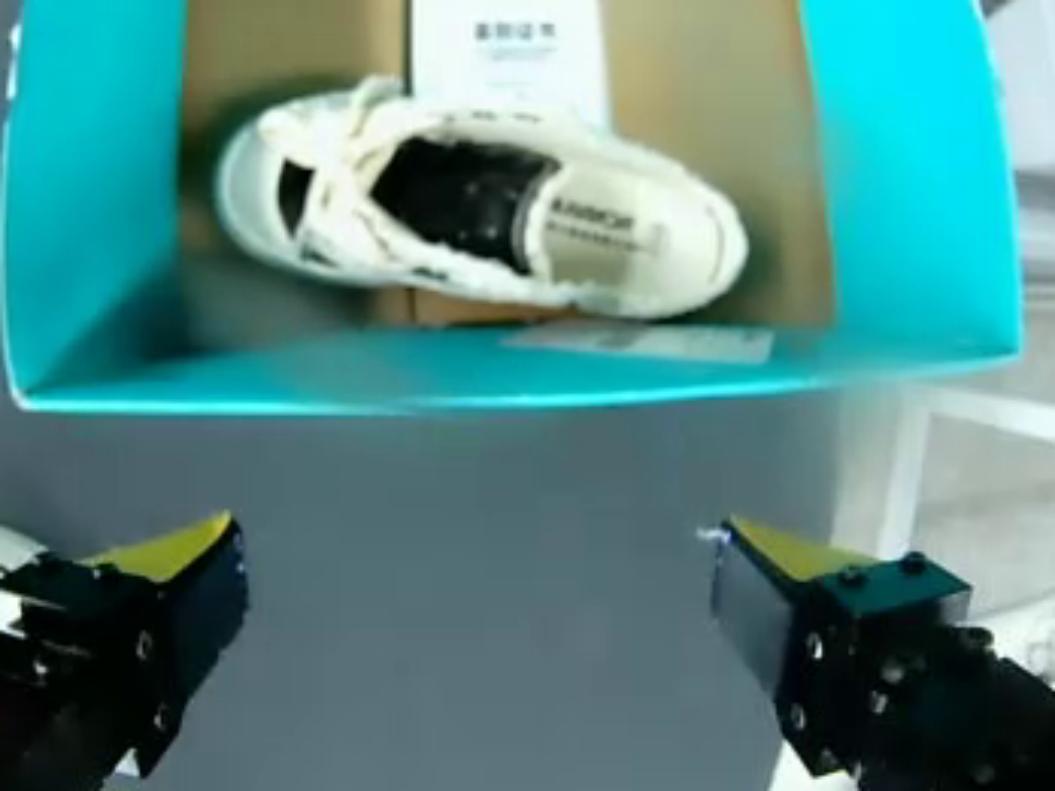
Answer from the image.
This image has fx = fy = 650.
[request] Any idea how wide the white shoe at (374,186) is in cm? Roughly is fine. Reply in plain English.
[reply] 8 centimetres
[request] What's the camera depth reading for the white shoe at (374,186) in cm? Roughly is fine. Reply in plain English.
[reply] About 28 centimetres.
